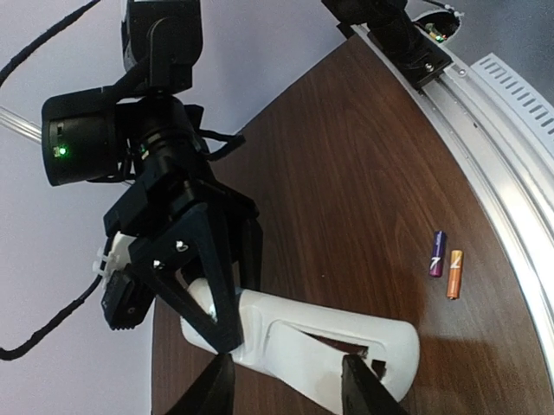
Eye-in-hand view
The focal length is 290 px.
Prompt: Is the gripper's left side, from the camera's view, the side facing the orange battery at pixel 456,257?
A) yes B) no
Response: B)

Prompt: On which side should I place a label so it stays clear of the purple-blue battery at pixel 439,245, left or right?
A) right B) left
Response: B)

